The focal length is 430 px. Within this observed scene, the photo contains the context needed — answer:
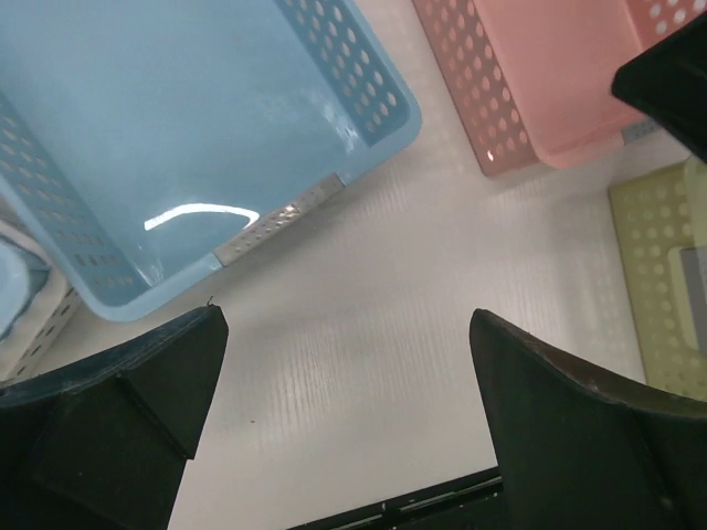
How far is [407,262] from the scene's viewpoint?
0.336 meters

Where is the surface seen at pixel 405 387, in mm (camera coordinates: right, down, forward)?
(37, 91, 334)

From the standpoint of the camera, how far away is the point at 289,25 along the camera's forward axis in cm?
31.9

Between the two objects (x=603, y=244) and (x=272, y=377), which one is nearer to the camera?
(x=272, y=377)

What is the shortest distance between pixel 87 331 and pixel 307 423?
16.5 centimetres

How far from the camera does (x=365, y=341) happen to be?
0.328m

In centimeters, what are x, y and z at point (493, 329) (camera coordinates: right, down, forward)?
(3.8, 1.7, 12.3)

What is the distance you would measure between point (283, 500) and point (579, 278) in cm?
29.6

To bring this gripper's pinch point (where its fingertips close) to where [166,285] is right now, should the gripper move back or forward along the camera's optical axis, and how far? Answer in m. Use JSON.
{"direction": "forward", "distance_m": 0.072}

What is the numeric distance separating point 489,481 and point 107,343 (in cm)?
30.8

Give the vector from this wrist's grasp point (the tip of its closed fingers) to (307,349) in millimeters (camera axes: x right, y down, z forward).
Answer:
(-33, 43, 170)

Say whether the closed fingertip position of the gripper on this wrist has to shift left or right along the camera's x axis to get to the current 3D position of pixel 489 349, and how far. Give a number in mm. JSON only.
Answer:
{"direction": "right", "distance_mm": 43}

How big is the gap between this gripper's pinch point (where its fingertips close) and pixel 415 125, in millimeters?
149

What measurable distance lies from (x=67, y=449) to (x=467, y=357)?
0.308m

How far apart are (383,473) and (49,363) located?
248mm

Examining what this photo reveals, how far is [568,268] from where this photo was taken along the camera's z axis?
0.364 metres

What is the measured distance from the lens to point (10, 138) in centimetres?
24.8

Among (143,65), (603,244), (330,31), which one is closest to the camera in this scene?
(330,31)

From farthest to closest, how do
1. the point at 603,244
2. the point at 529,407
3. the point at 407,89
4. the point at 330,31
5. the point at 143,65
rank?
the point at 603,244
the point at 143,65
the point at 330,31
the point at 407,89
the point at 529,407

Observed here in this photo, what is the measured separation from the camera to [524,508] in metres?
0.099

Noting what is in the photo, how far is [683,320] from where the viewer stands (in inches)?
12.64

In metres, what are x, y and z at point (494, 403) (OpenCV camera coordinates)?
(0.038, 0.038, 0.121)

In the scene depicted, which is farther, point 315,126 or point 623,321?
point 623,321

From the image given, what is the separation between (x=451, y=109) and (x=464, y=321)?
0.170 meters

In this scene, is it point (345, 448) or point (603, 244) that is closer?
point (345, 448)

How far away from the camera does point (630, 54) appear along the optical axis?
14.95 inches

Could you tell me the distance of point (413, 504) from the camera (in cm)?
33.4
